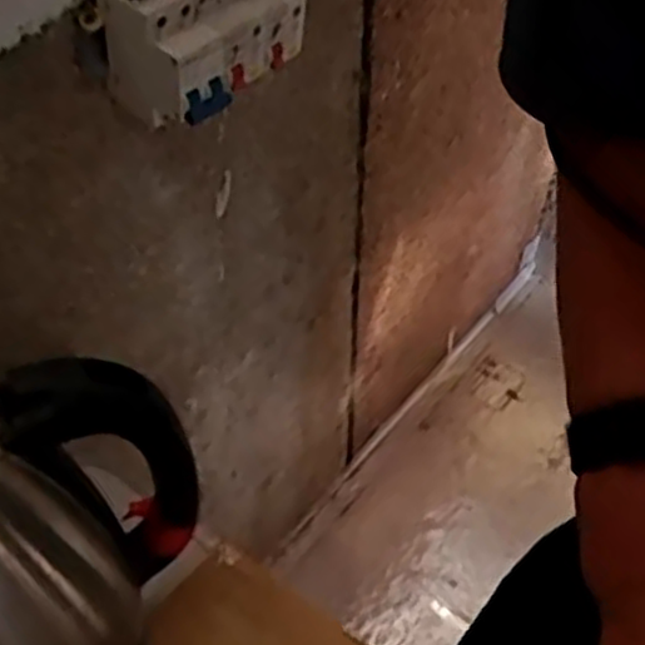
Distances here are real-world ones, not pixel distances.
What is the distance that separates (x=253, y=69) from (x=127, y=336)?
260 millimetres

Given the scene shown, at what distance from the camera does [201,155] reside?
25.32 inches

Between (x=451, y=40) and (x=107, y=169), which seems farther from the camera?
(x=451, y=40)

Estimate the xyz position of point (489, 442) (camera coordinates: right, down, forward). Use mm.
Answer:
(243, 175, 1291)

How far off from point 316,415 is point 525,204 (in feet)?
1.529

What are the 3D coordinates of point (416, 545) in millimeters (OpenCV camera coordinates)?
(128, 303, 1217)

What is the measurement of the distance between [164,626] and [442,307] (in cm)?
75.1

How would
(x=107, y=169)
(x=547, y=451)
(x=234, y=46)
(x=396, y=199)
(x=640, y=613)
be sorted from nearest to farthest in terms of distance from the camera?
1. (x=640, y=613)
2. (x=234, y=46)
3. (x=107, y=169)
4. (x=396, y=199)
5. (x=547, y=451)

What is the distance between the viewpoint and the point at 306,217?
31.88 inches

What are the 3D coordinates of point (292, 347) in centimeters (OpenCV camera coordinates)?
(-3.1, 2.5, 91.0)

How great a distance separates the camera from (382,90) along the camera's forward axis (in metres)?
0.799

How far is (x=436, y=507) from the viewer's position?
48.92 inches

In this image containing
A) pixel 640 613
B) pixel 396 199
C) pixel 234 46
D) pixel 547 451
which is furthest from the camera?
pixel 547 451

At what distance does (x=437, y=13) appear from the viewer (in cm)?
80.9

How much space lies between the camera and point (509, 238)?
1.305 metres

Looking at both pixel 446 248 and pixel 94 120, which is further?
pixel 446 248

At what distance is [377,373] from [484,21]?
472 mm

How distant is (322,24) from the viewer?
658mm

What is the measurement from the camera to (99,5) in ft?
1.555

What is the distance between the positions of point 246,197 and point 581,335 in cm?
41.8

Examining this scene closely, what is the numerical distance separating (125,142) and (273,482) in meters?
0.583

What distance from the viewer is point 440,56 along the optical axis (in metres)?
0.856

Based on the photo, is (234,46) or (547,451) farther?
(547,451)
